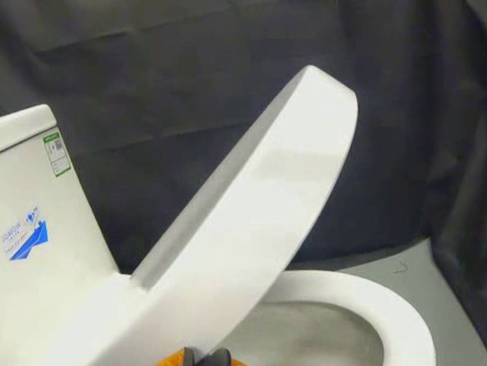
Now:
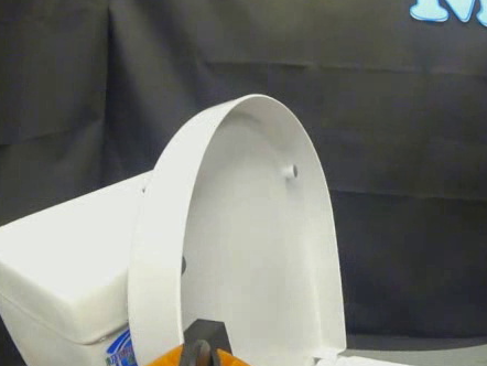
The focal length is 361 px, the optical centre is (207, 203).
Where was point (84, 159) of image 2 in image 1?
out of view
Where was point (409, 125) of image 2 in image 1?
[231, 60]
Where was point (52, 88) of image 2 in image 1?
out of view
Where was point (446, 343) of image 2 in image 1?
[349, 258]
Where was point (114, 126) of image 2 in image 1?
out of view
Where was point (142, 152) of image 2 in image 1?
hidden
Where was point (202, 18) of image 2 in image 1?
[27, 14]
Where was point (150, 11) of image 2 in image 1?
out of view
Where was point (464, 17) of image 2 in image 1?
out of view
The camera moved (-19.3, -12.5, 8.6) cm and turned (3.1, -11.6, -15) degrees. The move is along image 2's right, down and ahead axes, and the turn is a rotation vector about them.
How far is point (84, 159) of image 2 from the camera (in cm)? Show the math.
Match in image 1: out of view, so can't triangulate
Estimated depth ≈ 109.9 cm
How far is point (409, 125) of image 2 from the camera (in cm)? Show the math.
Match in image 1: (231, 60)
Lens distortion: too large to triangulate
Estimated depth ≈ 92.2 cm
